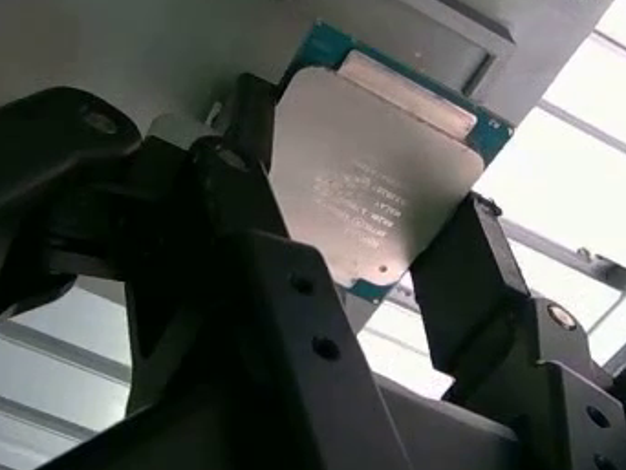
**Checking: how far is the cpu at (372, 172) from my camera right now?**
14.2 centimetres

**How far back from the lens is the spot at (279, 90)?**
13.7 centimetres

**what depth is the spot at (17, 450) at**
29.2 centimetres

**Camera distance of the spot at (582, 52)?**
18.8 centimetres

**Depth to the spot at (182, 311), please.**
9.6 centimetres

